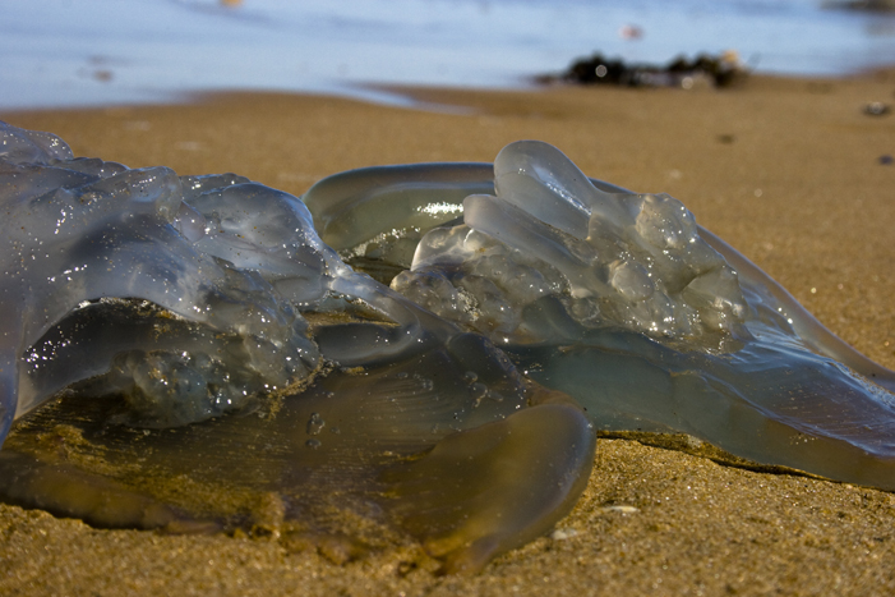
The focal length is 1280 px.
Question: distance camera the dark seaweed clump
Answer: The camera is 2.73 m from the dark seaweed clump.

